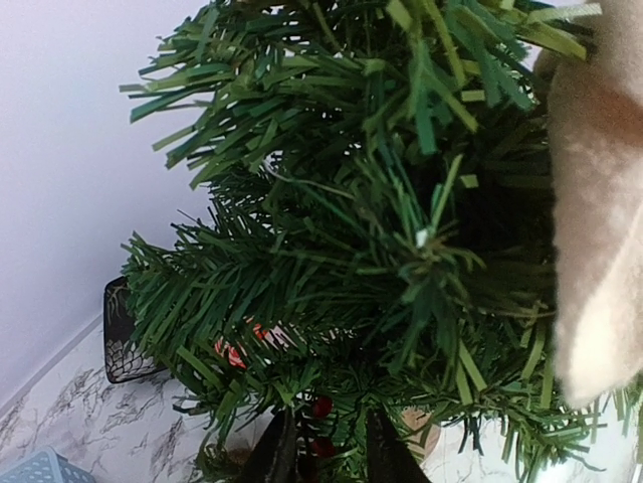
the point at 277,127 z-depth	6.5 centimetres.
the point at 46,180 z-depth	33.4 centimetres.
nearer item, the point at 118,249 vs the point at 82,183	The point at 82,183.
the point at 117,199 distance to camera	43.4 centimetres.
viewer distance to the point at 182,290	9.2 centimetres.
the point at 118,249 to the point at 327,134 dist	51.7 centimetres.
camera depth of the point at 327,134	6.5 centimetres.
